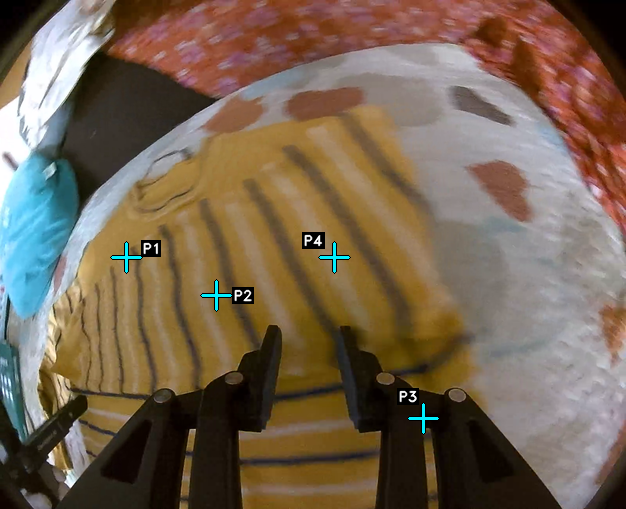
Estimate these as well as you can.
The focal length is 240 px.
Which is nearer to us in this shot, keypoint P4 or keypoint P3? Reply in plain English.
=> Closer: keypoint P3
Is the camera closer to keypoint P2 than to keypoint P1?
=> Yes.
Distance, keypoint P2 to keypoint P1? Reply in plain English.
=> Around 13.3 cm.
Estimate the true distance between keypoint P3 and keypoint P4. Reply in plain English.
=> Estimated: 9.9 cm.
